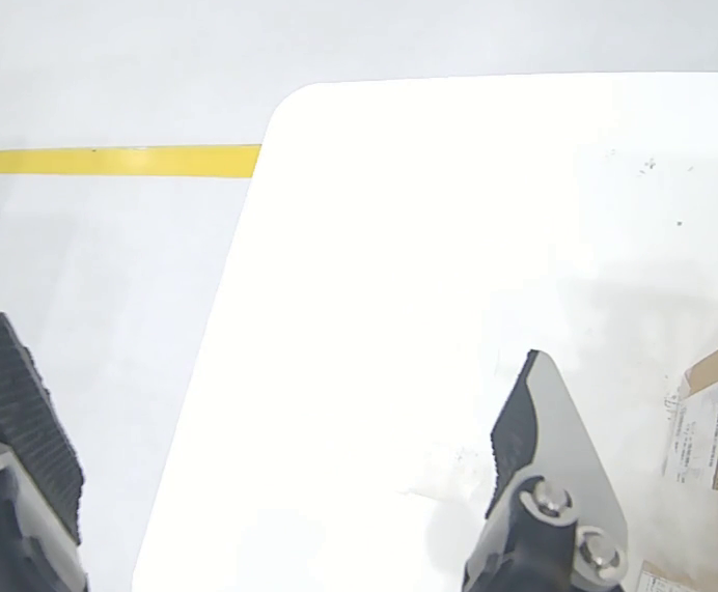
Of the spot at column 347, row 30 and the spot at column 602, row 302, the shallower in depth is the spot at column 602, row 302.
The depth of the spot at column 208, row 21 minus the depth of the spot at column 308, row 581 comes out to 4 ft.
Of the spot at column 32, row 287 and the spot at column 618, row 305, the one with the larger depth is the spot at column 32, row 287.
